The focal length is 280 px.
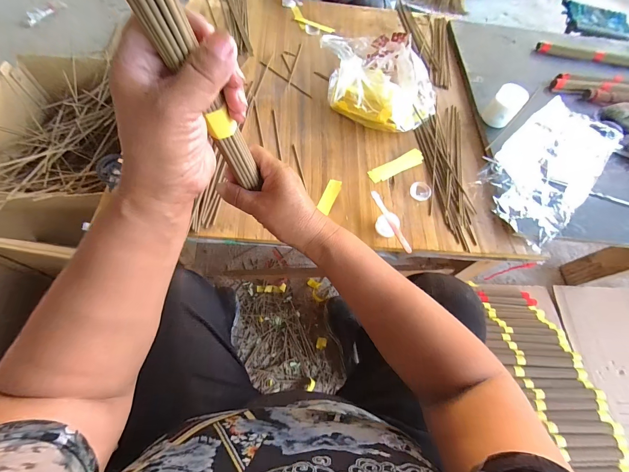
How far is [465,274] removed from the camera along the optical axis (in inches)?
37.69

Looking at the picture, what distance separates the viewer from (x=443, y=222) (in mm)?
506

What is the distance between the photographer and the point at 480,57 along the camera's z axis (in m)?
0.802

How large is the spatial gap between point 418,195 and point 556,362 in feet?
2.018

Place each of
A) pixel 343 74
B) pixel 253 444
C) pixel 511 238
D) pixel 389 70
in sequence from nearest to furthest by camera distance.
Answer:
1. pixel 253 444
2. pixel 511 238
3. pixel 343 74
4. pixel 389 70

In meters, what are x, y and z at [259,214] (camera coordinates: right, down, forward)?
(-0.051, -0.021, 0.261)

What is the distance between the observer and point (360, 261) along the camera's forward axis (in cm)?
25.8

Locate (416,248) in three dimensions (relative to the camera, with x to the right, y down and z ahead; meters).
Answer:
(0.176, 0.021, 0.481)

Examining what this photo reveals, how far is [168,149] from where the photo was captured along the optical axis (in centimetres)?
16.3

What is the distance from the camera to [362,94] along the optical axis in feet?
1.806

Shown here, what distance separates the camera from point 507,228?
0.498m

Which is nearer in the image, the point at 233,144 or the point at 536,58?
the point at 233,144

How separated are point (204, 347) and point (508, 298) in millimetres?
935

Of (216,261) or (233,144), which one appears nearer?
(233,144)

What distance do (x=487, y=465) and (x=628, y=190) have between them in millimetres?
707

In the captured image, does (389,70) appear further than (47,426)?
Yes

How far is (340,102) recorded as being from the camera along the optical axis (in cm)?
57.5

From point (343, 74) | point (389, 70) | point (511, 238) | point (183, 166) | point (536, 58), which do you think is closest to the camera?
point (183, 166)

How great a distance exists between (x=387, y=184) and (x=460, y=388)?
378 millimetres

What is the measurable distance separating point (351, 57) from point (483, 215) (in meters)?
0.403

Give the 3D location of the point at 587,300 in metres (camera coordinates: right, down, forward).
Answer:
(0.849, 0.202, 0.867)

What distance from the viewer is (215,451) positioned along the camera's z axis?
0.205m

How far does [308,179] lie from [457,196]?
282 mm
